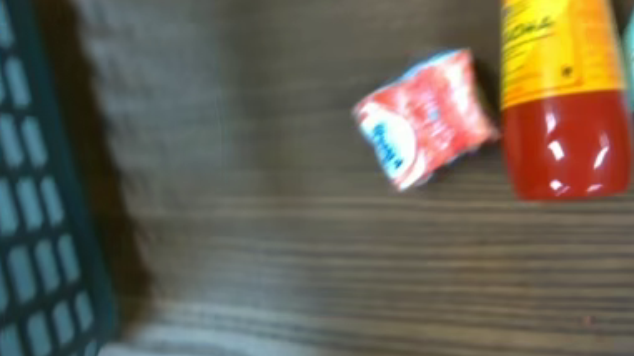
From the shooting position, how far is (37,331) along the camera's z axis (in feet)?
1.021

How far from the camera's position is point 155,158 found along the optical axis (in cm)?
37.0

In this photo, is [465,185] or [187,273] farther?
[187,273]

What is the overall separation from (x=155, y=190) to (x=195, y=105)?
6.4 centimetres

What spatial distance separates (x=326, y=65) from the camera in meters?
0.341

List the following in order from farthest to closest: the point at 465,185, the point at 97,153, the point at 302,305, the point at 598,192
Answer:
1. the point at 97,153
2. the point at 302,305
3. the point at 465,185
4. the point at 598,192

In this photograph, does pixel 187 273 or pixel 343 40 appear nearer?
pixel 343 40

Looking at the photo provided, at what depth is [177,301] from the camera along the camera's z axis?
1.221 ft

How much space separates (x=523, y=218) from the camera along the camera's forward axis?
0.320 metres

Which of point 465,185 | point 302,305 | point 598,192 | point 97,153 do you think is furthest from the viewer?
point 97,153

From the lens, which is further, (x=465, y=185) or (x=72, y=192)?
(x=72, y=192)

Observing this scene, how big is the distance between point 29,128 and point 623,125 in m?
0.344

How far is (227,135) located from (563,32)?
0.674 ft

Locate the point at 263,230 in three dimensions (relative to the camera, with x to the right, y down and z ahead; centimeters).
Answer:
(-3.5, 3.5, 35.6)

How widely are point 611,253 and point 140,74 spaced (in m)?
0.317

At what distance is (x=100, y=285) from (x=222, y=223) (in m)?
0.099

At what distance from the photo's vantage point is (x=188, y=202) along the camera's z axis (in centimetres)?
36.6

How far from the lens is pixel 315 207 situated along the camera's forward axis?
34.7cm

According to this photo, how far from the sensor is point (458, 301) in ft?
1.084

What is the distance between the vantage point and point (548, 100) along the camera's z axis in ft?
0.867

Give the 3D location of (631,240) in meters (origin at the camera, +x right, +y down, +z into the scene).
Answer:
(0.182, 0.036, 0.307)

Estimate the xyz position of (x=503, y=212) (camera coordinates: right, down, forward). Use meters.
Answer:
(0.112, 0.021, 0.322)

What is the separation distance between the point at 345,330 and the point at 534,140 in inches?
6.59
